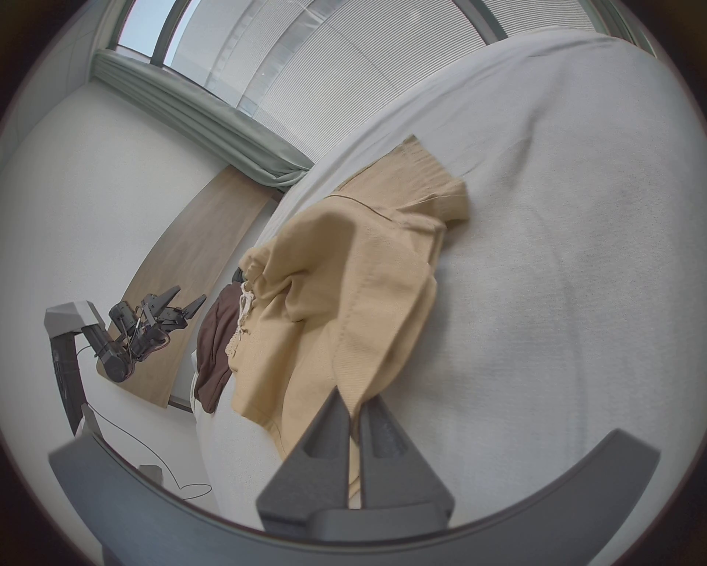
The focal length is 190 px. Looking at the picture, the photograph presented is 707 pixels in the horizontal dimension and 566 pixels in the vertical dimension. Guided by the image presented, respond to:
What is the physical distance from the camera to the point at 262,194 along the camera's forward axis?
117.2 centimetres

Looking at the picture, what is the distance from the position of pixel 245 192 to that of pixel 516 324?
1436 millimetres

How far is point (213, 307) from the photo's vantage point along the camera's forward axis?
0.512 m

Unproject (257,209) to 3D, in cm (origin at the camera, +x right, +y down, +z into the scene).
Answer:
(-63.1, -48.3, 112.5)

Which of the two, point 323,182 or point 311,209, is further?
point 323,182

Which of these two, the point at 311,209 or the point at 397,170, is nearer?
the point at 311,209

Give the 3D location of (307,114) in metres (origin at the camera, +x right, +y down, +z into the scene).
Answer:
(-0.281, -1.038, 0.914)

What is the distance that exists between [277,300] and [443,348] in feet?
0.579

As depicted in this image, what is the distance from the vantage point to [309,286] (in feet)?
0.533

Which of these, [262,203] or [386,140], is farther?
[262,203]

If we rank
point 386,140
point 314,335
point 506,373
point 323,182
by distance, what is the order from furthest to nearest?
point 323,182
point 386,140
point 314,335
point 506,373

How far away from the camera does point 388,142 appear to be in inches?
11.88

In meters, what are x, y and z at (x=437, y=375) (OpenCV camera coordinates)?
(0.042, 0.045, 0.084)

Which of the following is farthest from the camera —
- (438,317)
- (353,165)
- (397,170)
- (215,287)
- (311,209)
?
(215,287)

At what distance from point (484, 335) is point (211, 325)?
0.607 m

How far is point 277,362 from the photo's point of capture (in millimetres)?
161

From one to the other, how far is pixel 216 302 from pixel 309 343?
0.522 m

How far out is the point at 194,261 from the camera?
2.652 ft

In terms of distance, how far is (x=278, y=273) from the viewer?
0.182 meters

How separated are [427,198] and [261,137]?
52.63 inches

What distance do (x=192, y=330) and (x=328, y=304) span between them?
95.6 cm

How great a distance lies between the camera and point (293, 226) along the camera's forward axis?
0.132m

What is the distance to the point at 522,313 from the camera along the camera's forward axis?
6.7 centimetres
